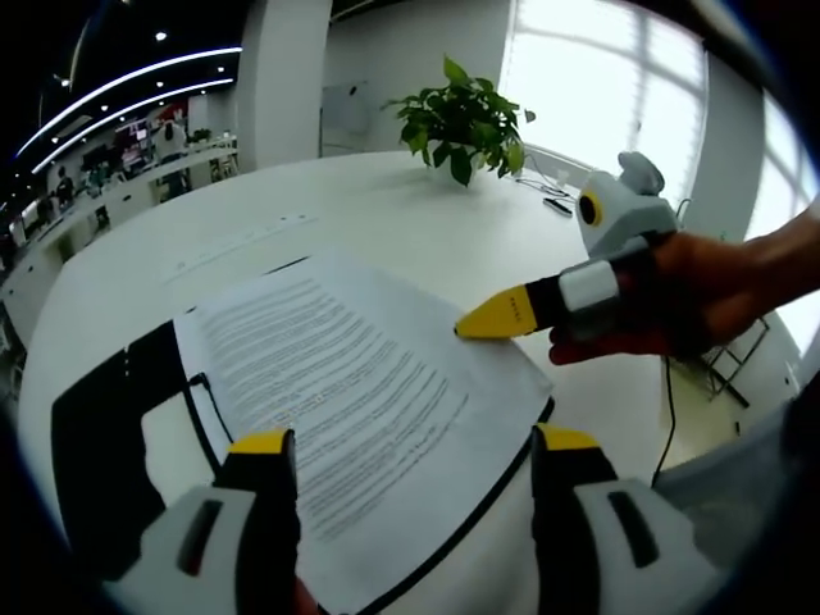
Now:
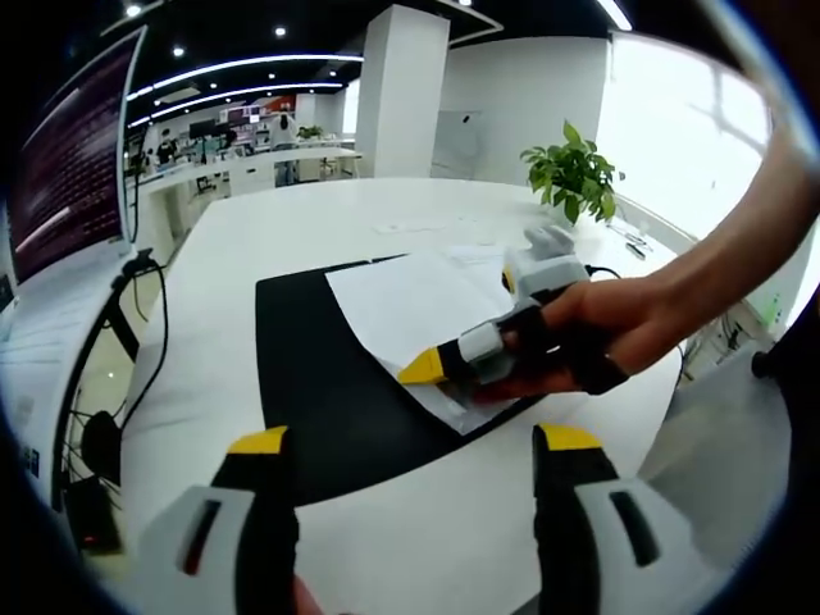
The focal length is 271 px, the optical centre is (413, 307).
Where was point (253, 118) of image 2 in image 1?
[139, 134]
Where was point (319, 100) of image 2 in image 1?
[211, 100]
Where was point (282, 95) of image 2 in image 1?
[174, 102]
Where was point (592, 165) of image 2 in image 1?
[485, 106]
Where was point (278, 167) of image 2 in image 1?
[167, 181]
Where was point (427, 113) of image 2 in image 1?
[309, 92]
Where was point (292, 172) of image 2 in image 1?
[184, 182]
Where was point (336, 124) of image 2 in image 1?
[229, 122]
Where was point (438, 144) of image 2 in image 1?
[326, 123]
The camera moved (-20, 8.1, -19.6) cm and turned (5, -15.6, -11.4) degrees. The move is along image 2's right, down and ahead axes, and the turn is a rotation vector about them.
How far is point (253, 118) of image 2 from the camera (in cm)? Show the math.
Same point in image 1: (139, 134)
Lens distortion: too large to triangulate
Depth ≈ 327.9 cm
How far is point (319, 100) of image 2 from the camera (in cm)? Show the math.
Same point in image 1: (211, 100)
Lens distortion: too large to triangulate
Depth ≈ 549.4 cm
